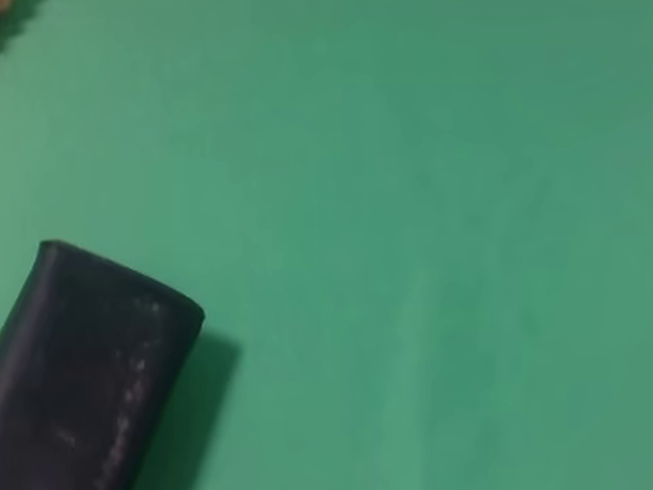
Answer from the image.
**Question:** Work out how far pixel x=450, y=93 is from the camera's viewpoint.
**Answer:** 20.2 inches.

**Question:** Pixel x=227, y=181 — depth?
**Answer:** 18.9 inches.

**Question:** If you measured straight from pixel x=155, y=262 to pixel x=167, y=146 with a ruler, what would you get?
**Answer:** 2.8 inches.

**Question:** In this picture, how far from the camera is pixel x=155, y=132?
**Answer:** 19.9 inches.

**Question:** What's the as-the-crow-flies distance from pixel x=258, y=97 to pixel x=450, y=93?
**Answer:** 3.7 inches.

